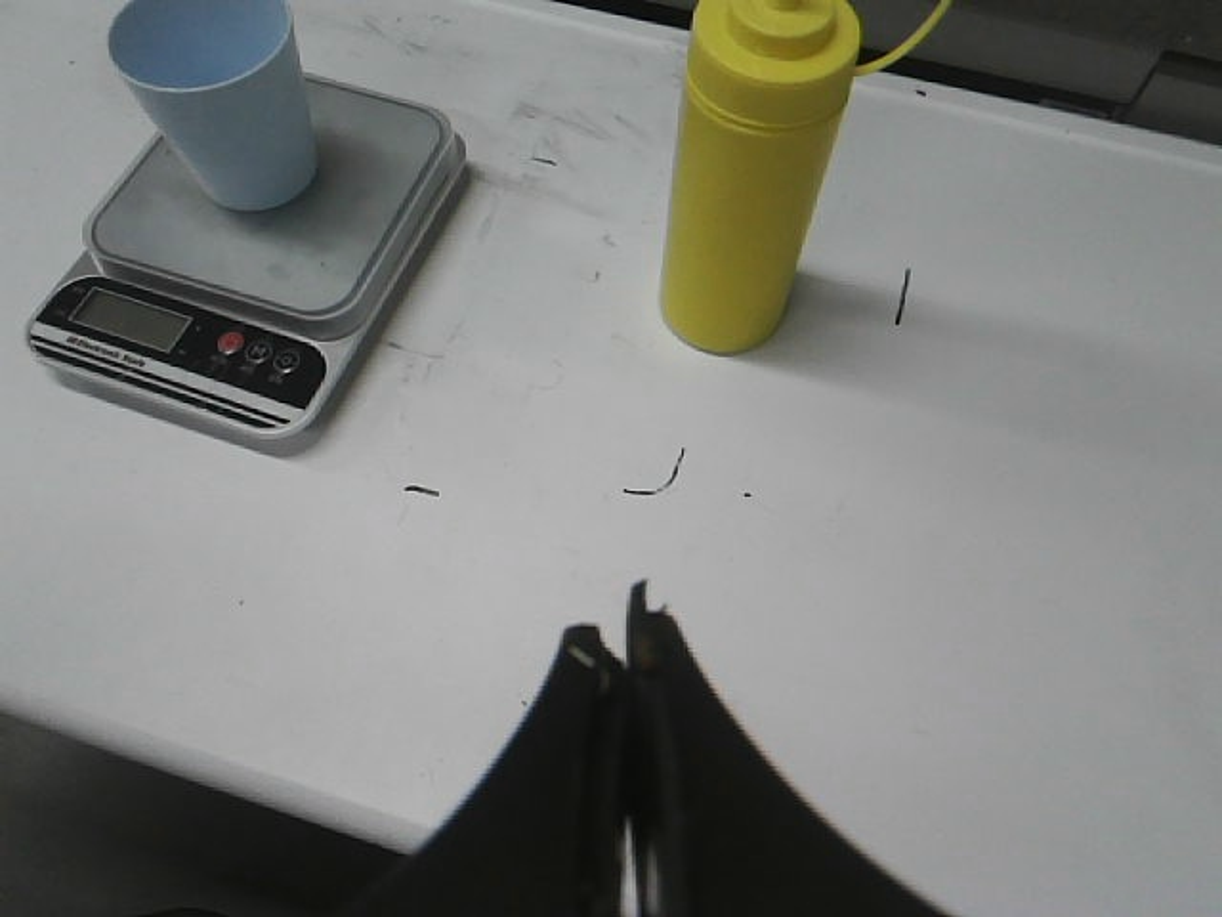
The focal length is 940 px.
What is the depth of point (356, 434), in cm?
43.8
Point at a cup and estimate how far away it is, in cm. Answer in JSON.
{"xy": [210, 67], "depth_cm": 43.4}
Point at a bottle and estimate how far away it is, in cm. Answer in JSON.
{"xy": [770, 62], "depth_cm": 32.4}
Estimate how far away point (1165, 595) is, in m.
0.406
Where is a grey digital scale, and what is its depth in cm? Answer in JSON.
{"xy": [218, 319], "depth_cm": 44.2}
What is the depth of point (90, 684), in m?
0.377
